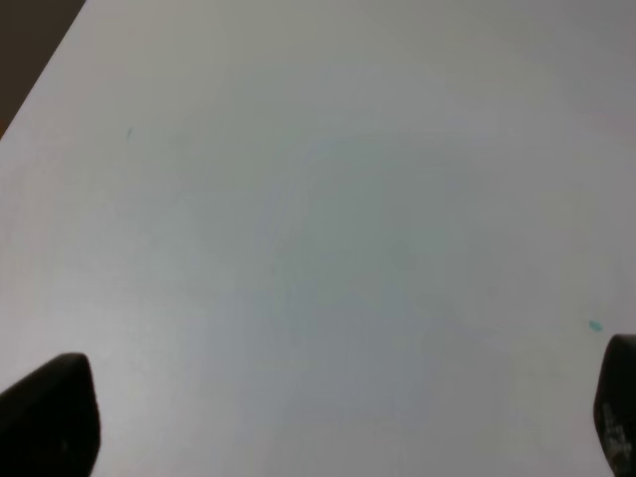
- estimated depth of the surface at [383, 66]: 0.503 meters
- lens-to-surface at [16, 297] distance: 0.360 meters
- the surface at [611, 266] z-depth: 0.415 meters
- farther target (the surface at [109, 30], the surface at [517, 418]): The surface at [109, 30]
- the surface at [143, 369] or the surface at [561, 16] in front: The surface at [143, 369]
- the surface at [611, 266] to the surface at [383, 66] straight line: 0.237 meters
